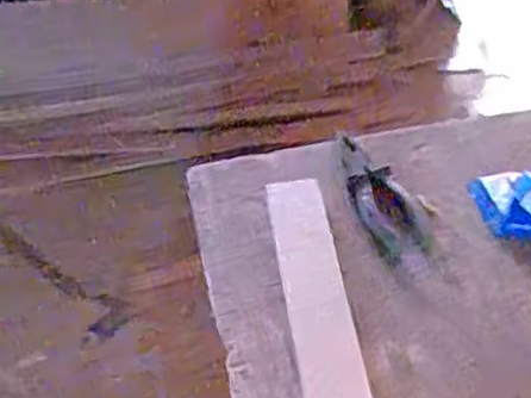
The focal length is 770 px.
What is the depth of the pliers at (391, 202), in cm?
74.3
